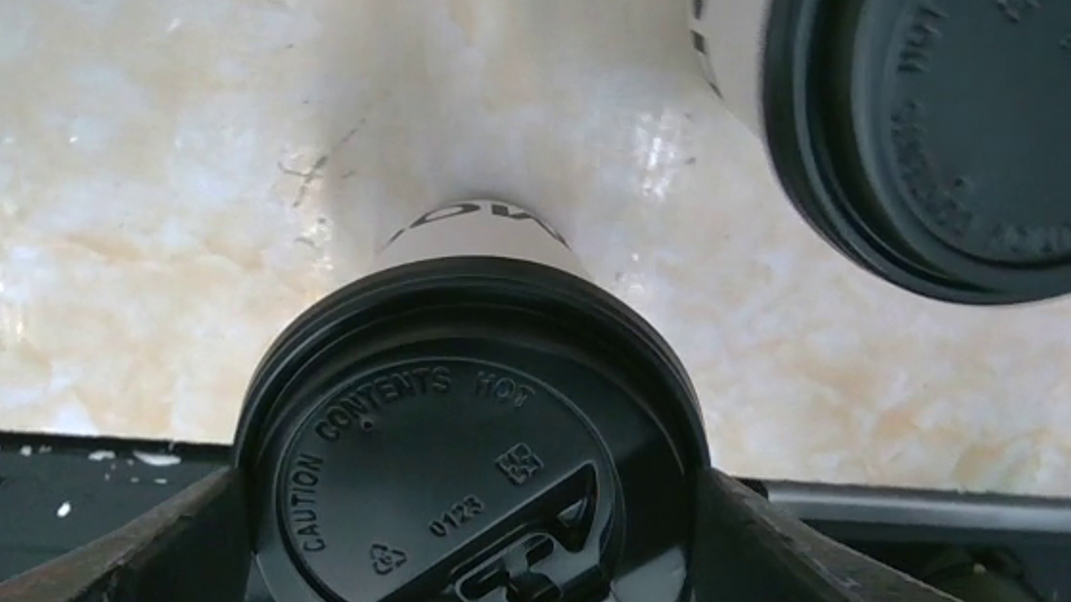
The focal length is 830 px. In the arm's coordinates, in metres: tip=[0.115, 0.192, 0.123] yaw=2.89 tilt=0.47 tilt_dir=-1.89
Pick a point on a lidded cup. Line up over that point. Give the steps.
Lidded cup: pixel (456, 451)
Where the gripper would land: (470, 484)
Offset right in the picture ≈ -0.002 m
Offset up in the picture ≈ 0.012 m
Picture right, in the arm's axes = (cos(yaw), sin(yaw)) = (cos(2.89), sin(2.89)) = (-0.969, 0.249)
Picture up, in the arm's axes = (-sin(yaw), cos(yaw)) = (-0.249, -0.969)
Move = offset right × picture right + offset up × picture up = -0.002 × (-0.969, 0.249) + 0.012 × (-0.249, -0.969) = (-0.001, -0.012) m
New position = tip + move = (0.115, 0.192) + (-0.001, -0.012) = (0.114, 0.180) m
Distance to move = √((-0.001)² + (-0.012)²) = 0.012 m
Lined up before the move (within 0.02 m)? 0.012 < 0.02, so yes
